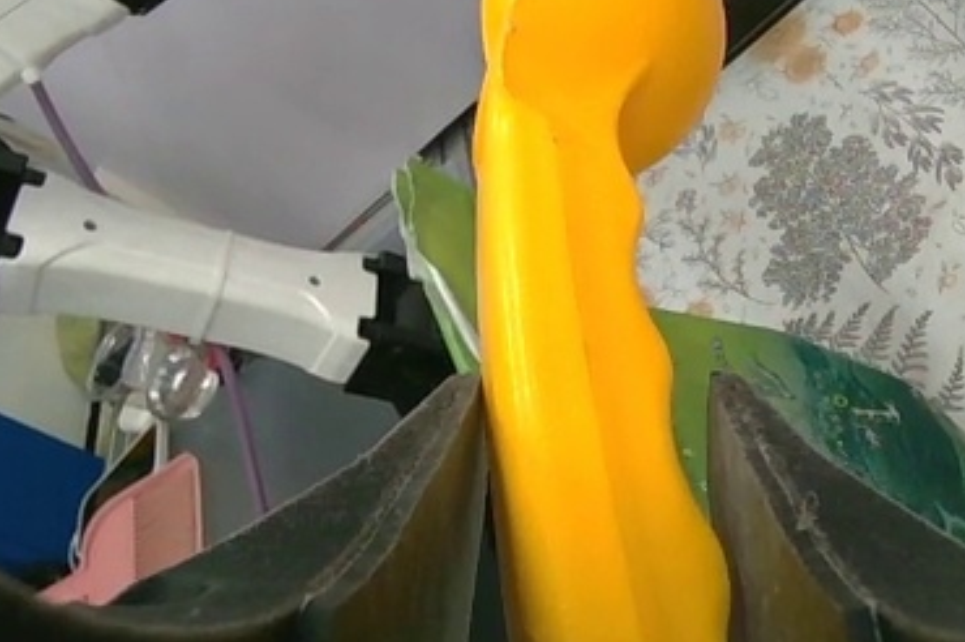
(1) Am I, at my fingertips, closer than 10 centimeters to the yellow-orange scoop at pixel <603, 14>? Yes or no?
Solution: Yes.
